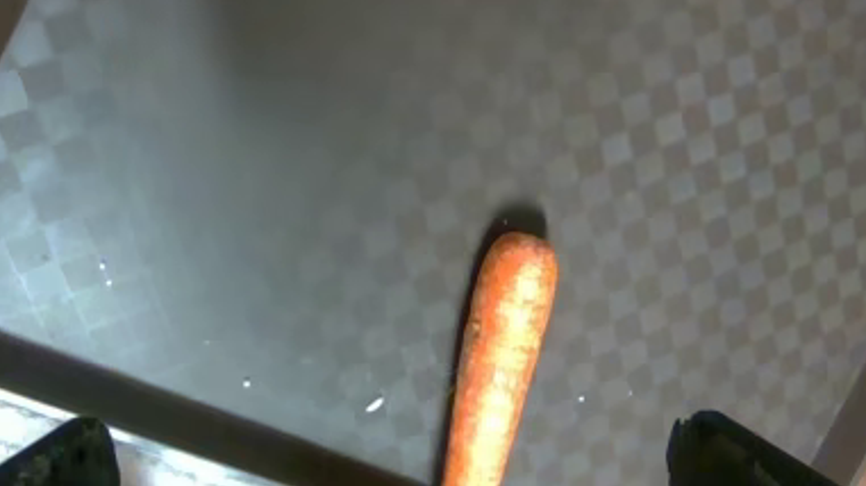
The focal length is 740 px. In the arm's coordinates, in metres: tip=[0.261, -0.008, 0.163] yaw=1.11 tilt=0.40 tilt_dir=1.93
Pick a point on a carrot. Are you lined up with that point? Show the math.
Carrot: pixel (510, 314)
Where the gripper would land: (256, 208)
Offset right in the picture ≈ 0.087 m
Offset up in the picture ≈ -0.038 m
Picture right, in the arm's axes = (cos(yaw), sin(yaw)) = (cos(1.11), sin(1.11)) = (0.445, 0.896)
Picture up, in the arm's axes = (-sin(yaw), cos(yaw)) = (-0.896, 0.445)
Move = offset right × picture right + offset up × picture up = 0.087 × (0.445, 0.896) + (-0.038) × (-0.896, 0.445) = (0.073, 0.061) m
Target = tip + move = (0.261, -0.008) + (0.073, 0.061) = (0.334, 0.053) m
Length of the move = √(0.073² + 0.061²) = 0.095 m
Lined up (within 0.02 m)? 0.095 ≥ 0.02, so no
